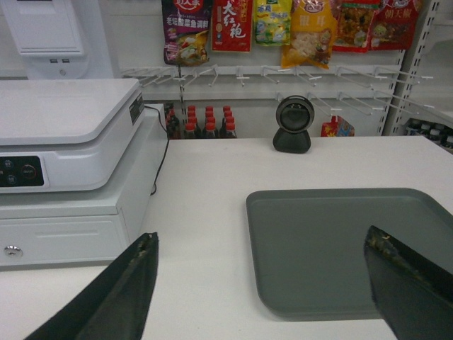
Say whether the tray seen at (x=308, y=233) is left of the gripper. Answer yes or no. No.
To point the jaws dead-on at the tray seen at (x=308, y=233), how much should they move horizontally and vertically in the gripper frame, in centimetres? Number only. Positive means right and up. 11.2, -24.0
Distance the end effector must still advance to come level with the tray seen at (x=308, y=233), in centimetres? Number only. 27.1
